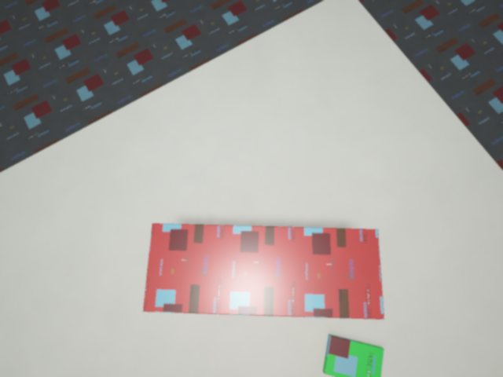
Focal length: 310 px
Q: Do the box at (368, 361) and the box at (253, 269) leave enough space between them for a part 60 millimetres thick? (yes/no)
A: No
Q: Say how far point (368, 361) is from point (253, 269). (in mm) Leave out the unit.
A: 208
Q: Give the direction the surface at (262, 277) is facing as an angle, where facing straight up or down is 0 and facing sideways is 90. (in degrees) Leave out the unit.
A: 0
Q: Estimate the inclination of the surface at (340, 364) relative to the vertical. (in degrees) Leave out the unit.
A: 90
